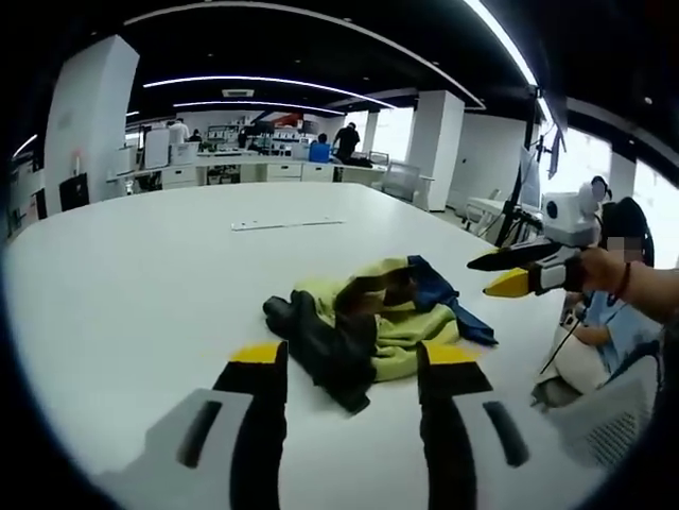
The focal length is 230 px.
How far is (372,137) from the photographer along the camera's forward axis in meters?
6.064

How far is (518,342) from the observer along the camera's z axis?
24.6 cm

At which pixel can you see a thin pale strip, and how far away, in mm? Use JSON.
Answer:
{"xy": [290, 223], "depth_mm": 538}

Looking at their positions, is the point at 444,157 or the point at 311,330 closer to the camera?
the point at 311,330

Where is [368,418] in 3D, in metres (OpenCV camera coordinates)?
(0.016, 0.146, 0.155)

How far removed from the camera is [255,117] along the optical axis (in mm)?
5509

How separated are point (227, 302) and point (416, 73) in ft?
15.638

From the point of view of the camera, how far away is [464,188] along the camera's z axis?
4.708 m

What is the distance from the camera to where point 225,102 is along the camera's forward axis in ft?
14.964

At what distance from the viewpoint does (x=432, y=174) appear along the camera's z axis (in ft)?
13.571

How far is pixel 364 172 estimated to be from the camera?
132.41 inches

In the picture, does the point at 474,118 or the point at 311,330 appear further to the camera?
the point at 474,118

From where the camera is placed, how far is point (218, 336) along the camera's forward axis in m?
0.206

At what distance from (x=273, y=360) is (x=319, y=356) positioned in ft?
0.335

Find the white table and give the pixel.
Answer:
[138, 266]

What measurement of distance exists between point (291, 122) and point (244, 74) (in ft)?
8.233

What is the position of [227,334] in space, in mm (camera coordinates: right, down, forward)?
(-138, 94, 213)

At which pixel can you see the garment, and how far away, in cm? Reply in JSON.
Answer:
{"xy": [371, 325], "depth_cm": 21.7}

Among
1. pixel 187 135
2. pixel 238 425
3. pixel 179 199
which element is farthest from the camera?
pixel 187 135

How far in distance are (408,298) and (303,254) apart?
0.215 metres
